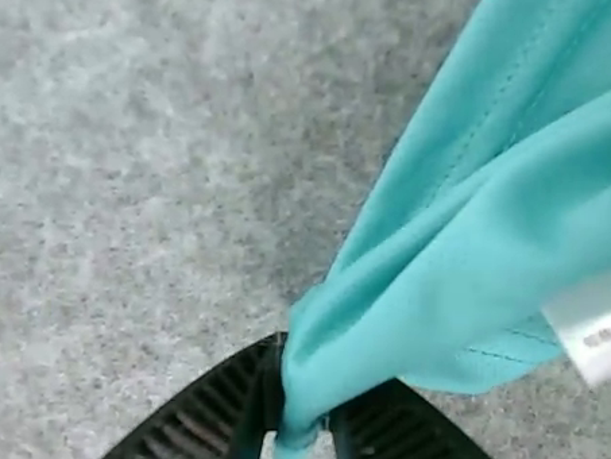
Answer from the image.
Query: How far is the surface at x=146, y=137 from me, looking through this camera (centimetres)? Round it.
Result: I'd estimate 12 centimetres.
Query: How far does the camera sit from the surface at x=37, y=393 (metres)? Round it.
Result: It's 0.14 metres away.
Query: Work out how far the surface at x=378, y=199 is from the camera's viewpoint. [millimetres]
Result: Maybe 115 millimetres.
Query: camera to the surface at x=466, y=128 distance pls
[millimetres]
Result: The surface at x=466, y=128 sits about 108 millimetres away.
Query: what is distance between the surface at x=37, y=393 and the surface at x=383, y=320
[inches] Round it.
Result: Looks like 3 inches.
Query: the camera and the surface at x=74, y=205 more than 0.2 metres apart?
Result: no
